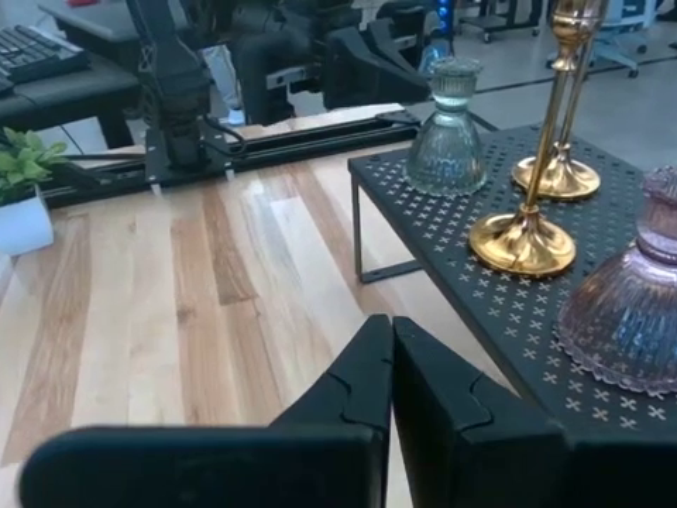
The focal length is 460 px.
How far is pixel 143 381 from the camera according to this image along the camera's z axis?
15.62 inches

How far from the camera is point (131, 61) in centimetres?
91.1

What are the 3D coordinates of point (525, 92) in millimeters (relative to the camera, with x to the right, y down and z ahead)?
(1321, -1142, 3234)

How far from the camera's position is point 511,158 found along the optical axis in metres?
0.400

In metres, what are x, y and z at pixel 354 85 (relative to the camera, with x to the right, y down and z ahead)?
(0.012, -0.127, 0.348)

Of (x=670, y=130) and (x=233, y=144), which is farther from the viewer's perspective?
(x=670, y=130)

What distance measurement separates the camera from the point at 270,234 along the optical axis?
565 millimetres

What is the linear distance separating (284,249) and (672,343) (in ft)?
1.325

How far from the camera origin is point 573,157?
0.395 metres

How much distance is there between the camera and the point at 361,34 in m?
0.341

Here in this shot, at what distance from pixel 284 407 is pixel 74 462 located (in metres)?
0.353

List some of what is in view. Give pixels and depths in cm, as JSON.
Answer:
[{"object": "pinkish cup", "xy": [650, 297], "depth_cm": 19.5}]

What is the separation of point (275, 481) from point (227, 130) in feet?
2.387

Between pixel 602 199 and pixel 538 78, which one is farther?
pixel 538 78

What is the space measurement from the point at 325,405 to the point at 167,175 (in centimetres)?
65.2

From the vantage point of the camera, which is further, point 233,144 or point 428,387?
point 233,144

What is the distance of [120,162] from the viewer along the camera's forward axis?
0.706 metres

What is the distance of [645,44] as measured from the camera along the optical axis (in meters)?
3.659
